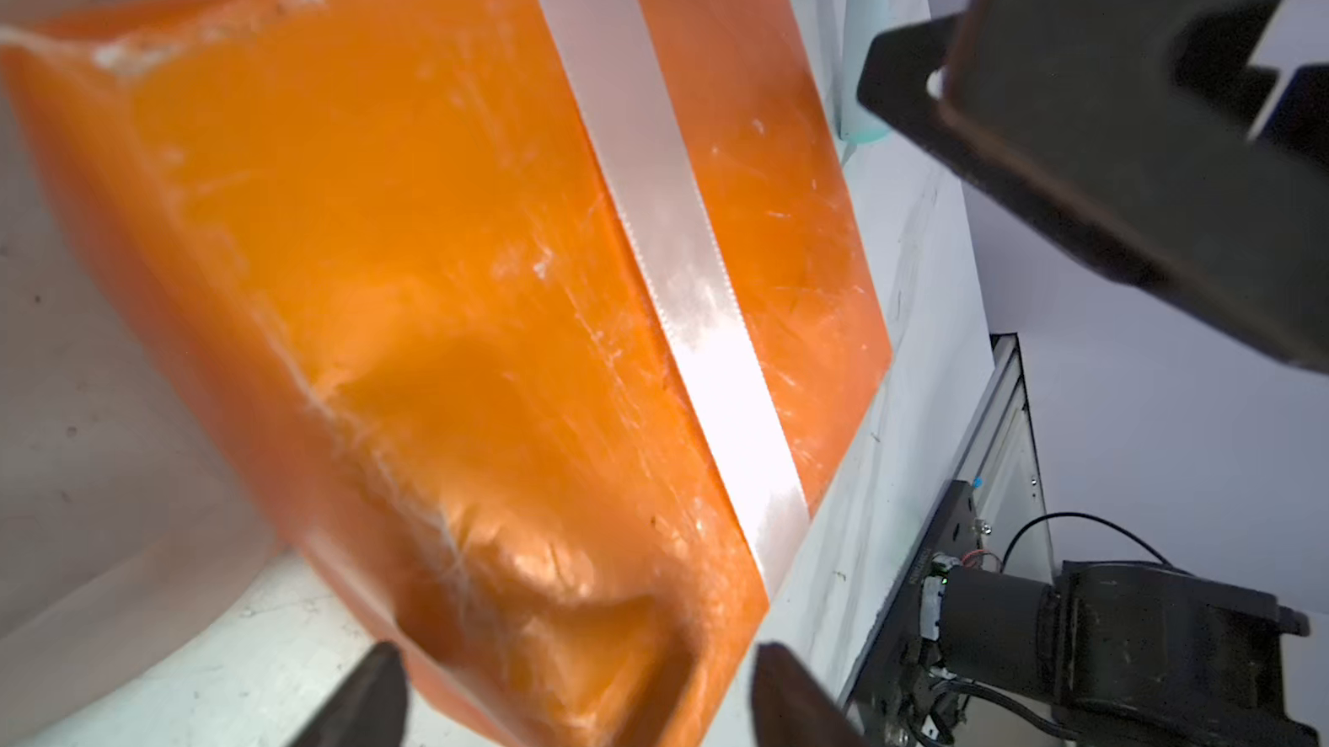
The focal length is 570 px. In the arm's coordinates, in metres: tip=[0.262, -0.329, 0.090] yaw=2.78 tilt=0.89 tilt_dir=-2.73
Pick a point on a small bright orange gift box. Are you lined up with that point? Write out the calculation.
Small bright orange gift box: pixel (340, 194)
Where the gripper would land if lowered straight down: (589, 674)
Error right in the image ≈ -0.046 m
Error up in the image ≈ 0.064 m
Image right, in the arm's axes = (cos(yaw), sin(yaw)) = (cos(2.78), sin(2.78)) = (-0.935, 0.354)
Image up, in the arm's axes = (-sin(yaw), cos(yaw)) = (-0.354, -0.935)
Move = error right * image right + error up * image up = -0.046 * (-0.935, 0.354) + 0.064 * (-0.354, -0.935) = (0.020, -0.076) m
Goal = tip + move = (0.262, -0.329) + (0.020, -0.076) = (0.282, -0.405) m
Distance to move = sqrt(0.020^2 + (-0.076)^2) = 0.079 m
Lined up (within 0.02 m)? 0.079 >= 0.02, so no
